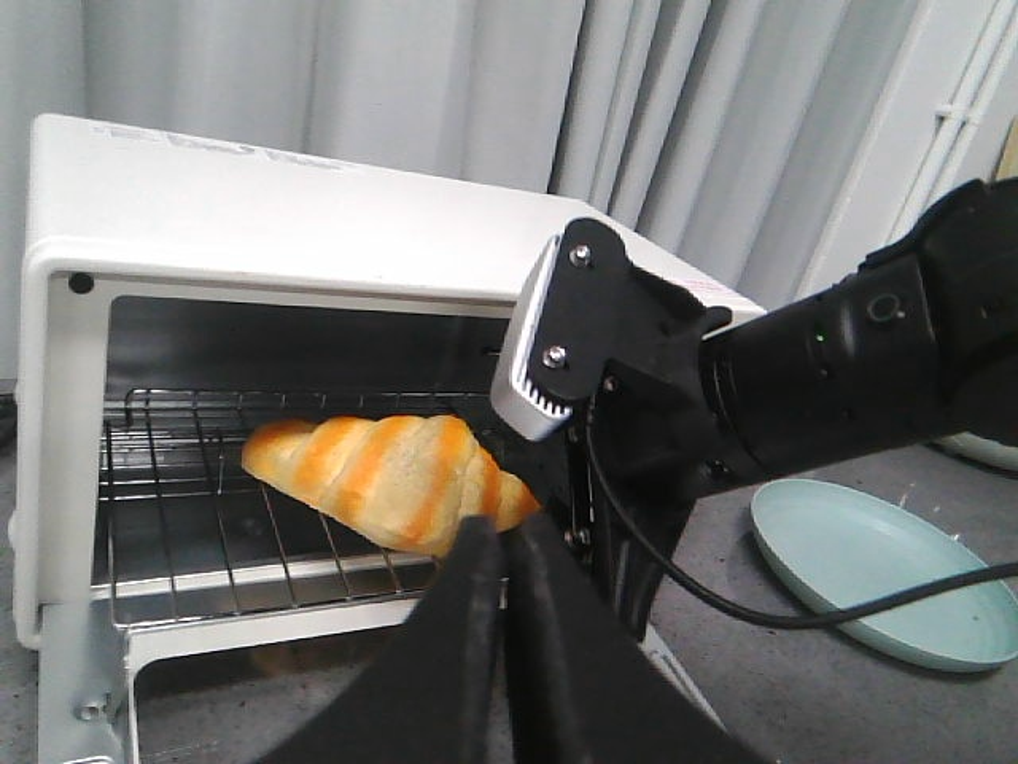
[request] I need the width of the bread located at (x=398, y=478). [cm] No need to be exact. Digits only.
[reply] 6
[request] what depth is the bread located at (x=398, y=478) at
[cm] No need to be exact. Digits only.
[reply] 36
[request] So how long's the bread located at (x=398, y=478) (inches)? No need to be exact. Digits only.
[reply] 5
